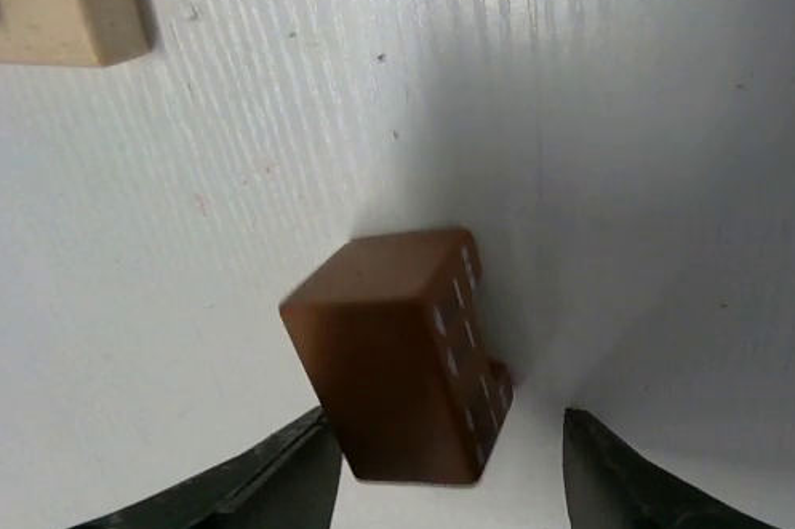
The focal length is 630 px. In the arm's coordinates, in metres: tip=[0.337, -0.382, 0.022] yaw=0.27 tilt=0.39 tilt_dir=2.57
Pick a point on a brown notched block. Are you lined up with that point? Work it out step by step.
Brown notched block: at (411, 390)
Going straight down, the gripper lands at: (450, 423)
Gap right in the image ≈ 0.000 m
Gap up in the image ≈ 0.028 m
Image right, in the arm's axes = (cos(yaw), sin(yaw)) = (cos(0.27), sin(0.27)) = (0.964, 0.267)
Image up, in the arm's axes = (-sin(yaw), cos(yaw)) = (-0.267, 0.964)
Move = gap right * image right + gap up * image up = 0.000 * (0.964, 0.267) + 0.028 * (-0.267, 0.964) = (-0.007, 0.027) m
Target = tip + move = (0.337, -0.382) + (-0.007, 0.027) = (0.330, -0.355) m
Distance to move = sqrt((-0.007)^2 + 0.027^2) = 0.028 m
Lined up (within 0.02 m)? 0.028 >= 0.02, so no
